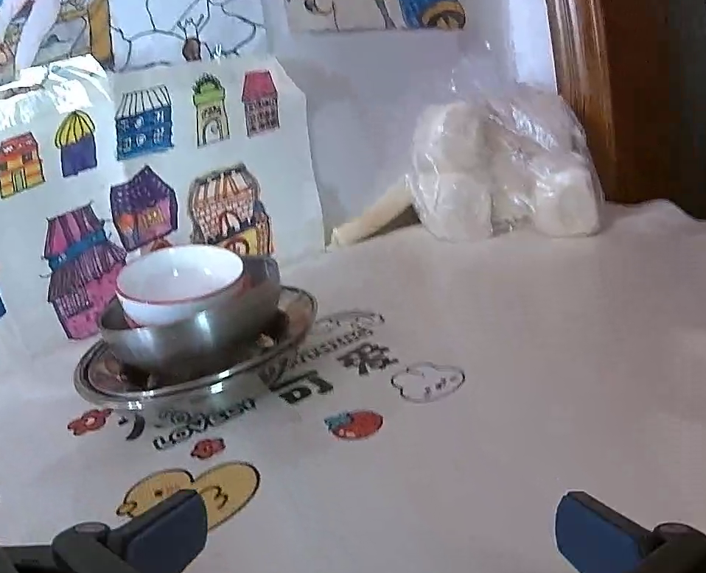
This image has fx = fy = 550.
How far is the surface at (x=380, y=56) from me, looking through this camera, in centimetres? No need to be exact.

58 cm

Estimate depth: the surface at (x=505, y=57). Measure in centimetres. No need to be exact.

69 cm

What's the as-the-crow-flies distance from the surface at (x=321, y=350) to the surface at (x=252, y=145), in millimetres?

246 mm

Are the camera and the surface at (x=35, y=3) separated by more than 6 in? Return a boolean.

true

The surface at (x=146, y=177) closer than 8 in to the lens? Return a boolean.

false

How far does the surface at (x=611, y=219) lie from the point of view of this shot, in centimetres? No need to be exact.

56 cm

